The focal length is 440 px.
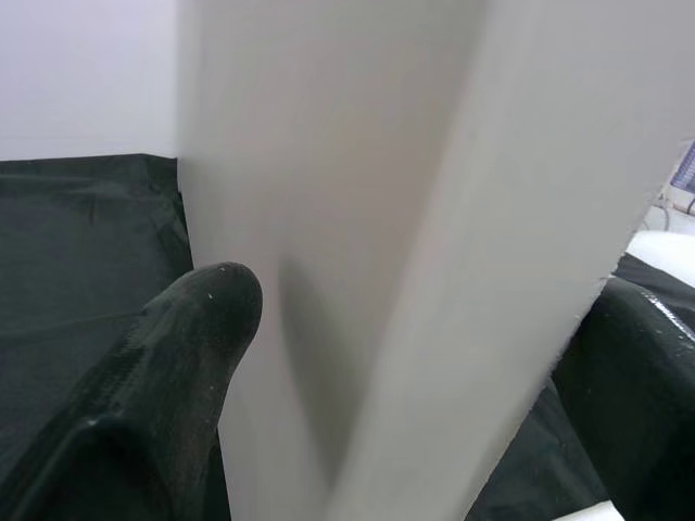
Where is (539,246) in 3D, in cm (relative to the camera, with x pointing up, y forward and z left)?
(0.2, 6.4, -2.8)

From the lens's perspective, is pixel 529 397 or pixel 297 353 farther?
pixel 297 353

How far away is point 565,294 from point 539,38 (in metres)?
0.039

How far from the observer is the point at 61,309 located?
0.313m

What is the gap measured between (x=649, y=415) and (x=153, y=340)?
0.073 m

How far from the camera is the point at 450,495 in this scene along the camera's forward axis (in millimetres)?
92

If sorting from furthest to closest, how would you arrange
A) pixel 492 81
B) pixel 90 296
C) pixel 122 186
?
pixel 122 186
pixel 90 296
pixel 492 81

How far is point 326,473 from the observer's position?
90 millimetres

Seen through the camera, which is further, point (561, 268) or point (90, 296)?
point (90, 296)

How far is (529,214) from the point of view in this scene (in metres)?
0.061

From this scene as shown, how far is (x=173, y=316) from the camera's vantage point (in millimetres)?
68

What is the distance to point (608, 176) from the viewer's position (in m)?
0.062

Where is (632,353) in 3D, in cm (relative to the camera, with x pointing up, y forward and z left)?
(-1.4, 6.7, -4.3)

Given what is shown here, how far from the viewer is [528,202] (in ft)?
0.198

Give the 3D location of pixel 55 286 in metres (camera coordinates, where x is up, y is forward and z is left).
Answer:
(-0.018, 0.333, 0.227)

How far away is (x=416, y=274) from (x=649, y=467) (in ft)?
0.146

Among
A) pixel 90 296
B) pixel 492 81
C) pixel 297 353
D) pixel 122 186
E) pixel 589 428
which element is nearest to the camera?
pixel 492 81

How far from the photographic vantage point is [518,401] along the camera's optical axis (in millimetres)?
81

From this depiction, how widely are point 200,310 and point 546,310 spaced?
0.056m

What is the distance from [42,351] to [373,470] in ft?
0.936

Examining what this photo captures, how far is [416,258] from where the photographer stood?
6.3 centimetres

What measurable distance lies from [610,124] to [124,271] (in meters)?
0.379

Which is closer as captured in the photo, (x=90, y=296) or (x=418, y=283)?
(x=418, y=283)
